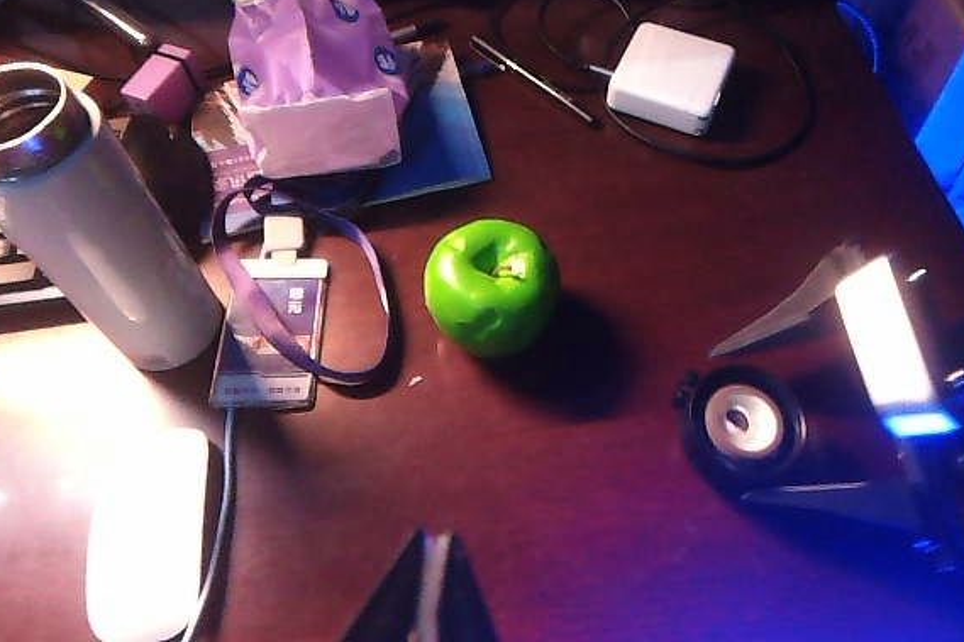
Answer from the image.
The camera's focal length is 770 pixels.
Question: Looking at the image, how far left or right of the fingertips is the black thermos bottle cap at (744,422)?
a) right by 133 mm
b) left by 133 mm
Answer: a

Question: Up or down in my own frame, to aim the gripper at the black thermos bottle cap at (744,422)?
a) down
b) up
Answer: a

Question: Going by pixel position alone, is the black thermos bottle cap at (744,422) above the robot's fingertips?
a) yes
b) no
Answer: a

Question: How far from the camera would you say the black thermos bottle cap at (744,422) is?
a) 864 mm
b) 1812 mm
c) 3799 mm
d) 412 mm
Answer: d

